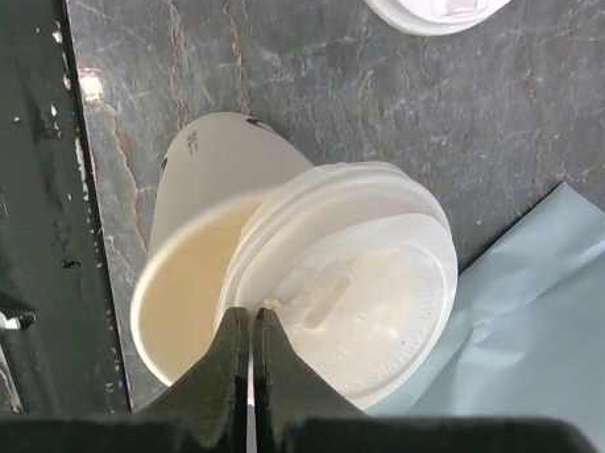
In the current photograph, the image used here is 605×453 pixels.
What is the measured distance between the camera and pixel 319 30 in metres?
0.235

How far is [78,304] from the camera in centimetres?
27.2

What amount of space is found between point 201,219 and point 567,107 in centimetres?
23.0

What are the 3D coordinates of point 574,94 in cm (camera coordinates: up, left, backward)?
(7.1, -14.6, -29.2)

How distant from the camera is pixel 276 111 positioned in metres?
0.249

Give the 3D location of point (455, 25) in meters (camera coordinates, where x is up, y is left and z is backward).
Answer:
(0.087, -0.066, -0.232)

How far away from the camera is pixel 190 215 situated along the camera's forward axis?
0.165m

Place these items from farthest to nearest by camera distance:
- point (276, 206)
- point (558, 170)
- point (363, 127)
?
point (558, 170), point (363, 127), point (276, 206)

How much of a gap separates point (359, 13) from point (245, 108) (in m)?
0.066

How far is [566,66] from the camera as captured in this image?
0.281 meters

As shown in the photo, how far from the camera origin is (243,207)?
0.164 meters

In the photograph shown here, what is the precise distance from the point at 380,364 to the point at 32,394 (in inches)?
9.05

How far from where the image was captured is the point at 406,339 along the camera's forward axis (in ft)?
0.569

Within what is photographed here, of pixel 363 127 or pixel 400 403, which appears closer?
pixel 363 127

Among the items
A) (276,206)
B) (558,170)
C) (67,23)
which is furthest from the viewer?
(558,170)

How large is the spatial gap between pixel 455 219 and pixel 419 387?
0.335ft

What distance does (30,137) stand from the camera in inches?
8.70

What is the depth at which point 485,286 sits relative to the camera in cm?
30.6

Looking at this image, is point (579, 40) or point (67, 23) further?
point (579, 40)

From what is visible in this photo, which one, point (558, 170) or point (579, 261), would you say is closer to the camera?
point (579, 261)

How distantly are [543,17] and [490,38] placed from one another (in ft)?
0.091

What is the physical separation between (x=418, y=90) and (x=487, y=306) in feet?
0.415

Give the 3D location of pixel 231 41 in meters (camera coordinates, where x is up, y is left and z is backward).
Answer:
(0.081, 0.031, -0.227)
